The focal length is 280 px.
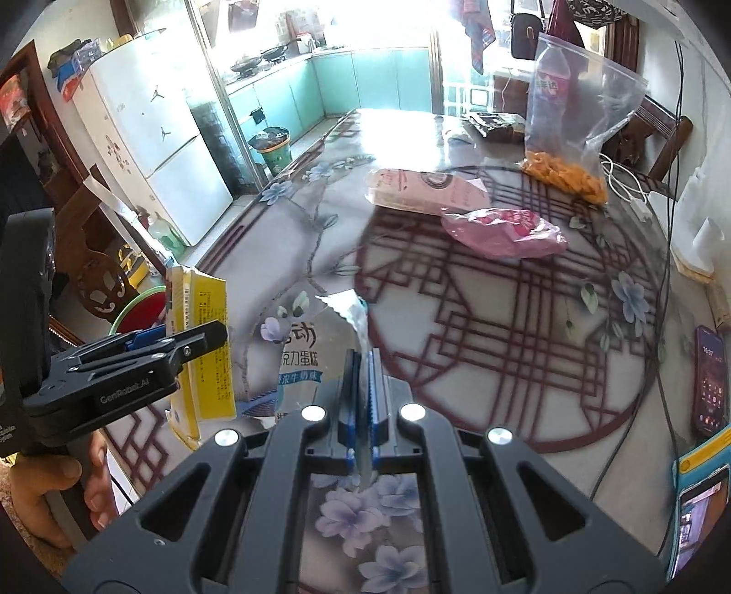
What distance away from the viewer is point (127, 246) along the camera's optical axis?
4.928 feet

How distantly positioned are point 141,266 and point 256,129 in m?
1.342

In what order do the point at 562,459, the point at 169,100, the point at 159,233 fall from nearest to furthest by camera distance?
the point at 562,459, the point at 169,100, the point at 159,233

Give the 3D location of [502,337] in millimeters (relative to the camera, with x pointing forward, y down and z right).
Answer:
(245, 49, 134)

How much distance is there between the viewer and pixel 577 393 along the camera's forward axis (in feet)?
0.639

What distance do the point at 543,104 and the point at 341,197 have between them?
1.251ft

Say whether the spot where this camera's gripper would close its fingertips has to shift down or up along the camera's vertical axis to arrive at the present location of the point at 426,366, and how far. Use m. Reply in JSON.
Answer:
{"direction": "down", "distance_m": 0.035}

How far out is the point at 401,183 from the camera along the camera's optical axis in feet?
1.069

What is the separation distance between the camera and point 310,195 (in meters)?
0.425

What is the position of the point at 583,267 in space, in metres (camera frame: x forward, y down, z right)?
(0.273, -0.024, 0.274)

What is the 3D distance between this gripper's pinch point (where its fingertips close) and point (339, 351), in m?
0.015

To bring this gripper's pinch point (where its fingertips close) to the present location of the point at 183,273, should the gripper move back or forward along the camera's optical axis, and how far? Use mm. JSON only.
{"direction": "forward", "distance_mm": 22}

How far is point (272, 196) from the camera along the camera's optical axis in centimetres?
44.4

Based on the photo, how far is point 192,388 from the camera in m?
0.150

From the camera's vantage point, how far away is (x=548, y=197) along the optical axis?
0.352m

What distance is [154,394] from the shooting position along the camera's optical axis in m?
0.092

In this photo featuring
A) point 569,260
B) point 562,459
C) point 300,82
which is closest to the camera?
point 562,459

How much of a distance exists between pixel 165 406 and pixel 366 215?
0.356m

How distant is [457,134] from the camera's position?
1.627 ft

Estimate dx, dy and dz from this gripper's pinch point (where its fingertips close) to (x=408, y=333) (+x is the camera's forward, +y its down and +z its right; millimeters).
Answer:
(136, 8, 42)

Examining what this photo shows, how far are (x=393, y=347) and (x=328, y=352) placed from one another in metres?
0.130

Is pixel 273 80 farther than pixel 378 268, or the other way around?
pixel 273 80

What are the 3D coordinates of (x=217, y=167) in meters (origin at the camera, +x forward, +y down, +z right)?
(1.731, -0.870, -1.072)

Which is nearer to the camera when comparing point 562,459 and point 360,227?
point 562,459

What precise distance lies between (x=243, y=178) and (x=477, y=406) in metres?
2.077

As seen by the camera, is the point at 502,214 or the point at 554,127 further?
the point at 554,127

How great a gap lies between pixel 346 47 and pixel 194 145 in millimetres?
1686
